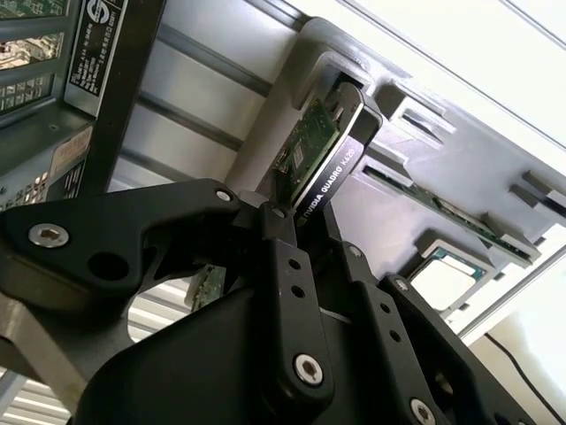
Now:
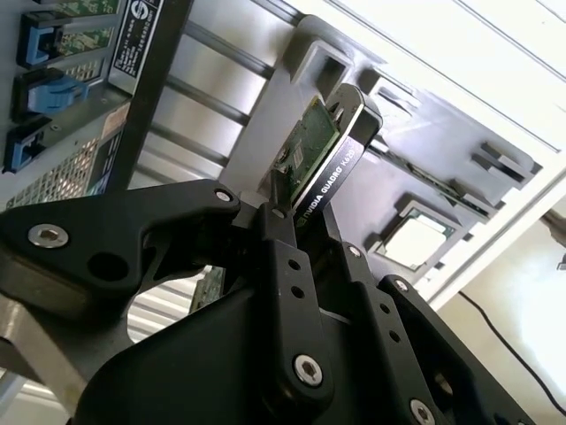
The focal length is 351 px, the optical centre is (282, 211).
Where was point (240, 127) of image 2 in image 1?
[233, 153]
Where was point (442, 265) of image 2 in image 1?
[467, 306]
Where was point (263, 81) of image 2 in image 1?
[260, 99]
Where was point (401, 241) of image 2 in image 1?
[423, 283]
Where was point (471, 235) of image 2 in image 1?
[503, 274]
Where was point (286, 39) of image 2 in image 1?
[286, 48]
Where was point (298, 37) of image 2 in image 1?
[301, 45]
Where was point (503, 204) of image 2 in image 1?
[543, 239]
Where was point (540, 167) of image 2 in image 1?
out of view
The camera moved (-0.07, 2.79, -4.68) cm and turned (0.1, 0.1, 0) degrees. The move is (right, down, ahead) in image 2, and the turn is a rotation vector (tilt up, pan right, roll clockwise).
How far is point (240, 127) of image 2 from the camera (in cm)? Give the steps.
In image 1: (233, 153)
Lens distortion: small
With the camera's turn undone = (233, 153) rotated by (-0.1, -0.1, 0) degrees = (232, 154)
Shift in y = 154 - 127 = 27 px
Pixels from centre = 154 - 211 = -57 px
Depth = (focal length * move down - pixels from centre * move ahead) / shift = (351 * 2.79 - (-57) * (-4.68)) / 27 = (979.29 - 266.76) / 27 = 712.53 / 27 = 26.4 cm
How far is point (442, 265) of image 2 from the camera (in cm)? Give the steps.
In image 1: (467, 306)
Lens distortion: small
With the camera's turn undone = (467, 306) rotated by (-0.1, -0.1, 0) degrees = (466, 307)
Shift in y = 307 - 265 = 42 px
Pixels from centre = 307 - 211 = 96 px
Depth = (focal length * move down - pixels from centre * move ahead) / shift = (351 * 2.79 - 96 * (-4.68)) / 42 = (979.29 - (-449.28)) / 42 = 1428.57 / 42 = 34.0 cm
